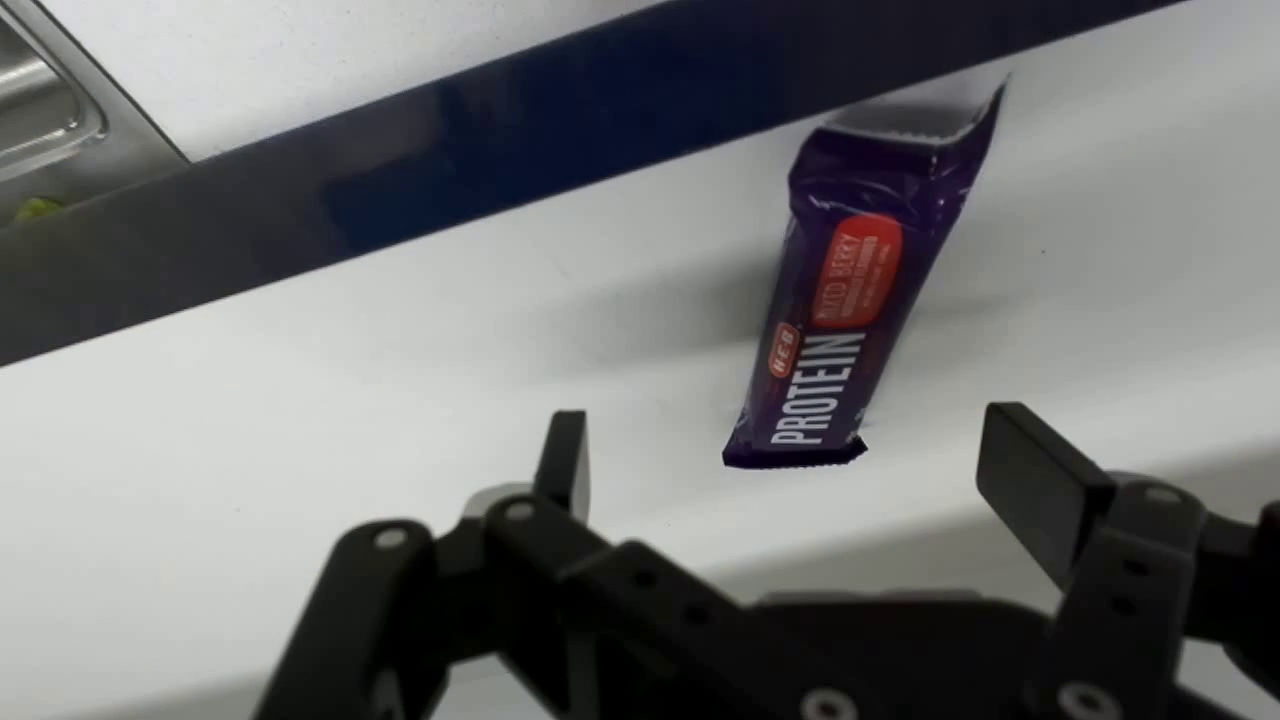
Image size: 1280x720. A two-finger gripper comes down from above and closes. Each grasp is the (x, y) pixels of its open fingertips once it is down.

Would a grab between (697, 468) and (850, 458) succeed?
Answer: No

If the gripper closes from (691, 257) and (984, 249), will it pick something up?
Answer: Yes

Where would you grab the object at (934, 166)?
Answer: [[723, 328], [916, 318]]

